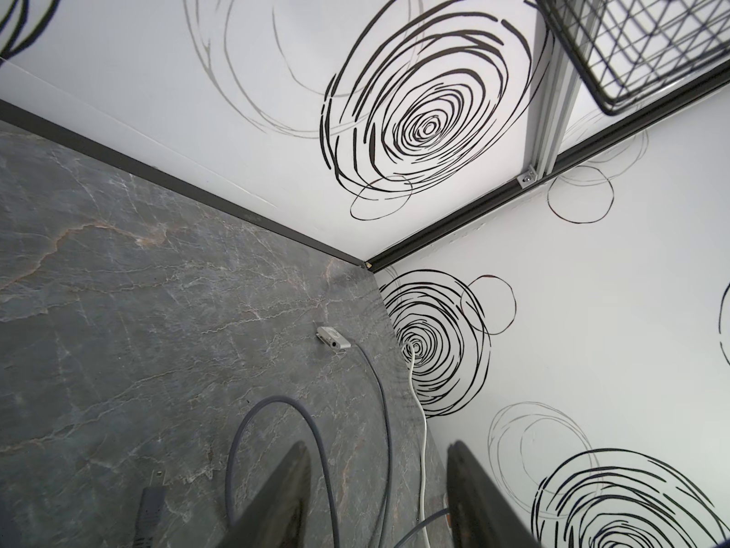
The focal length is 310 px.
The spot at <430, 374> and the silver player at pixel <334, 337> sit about 38 cm from each other.
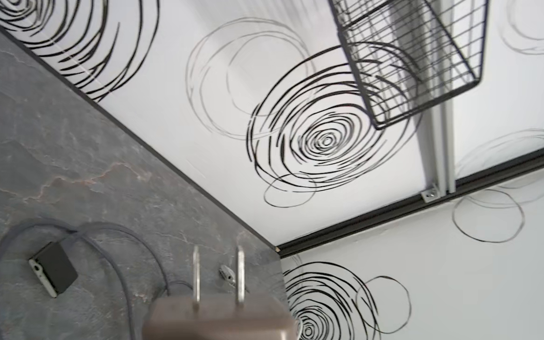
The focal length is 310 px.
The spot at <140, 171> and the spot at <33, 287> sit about 23 cm from each other.
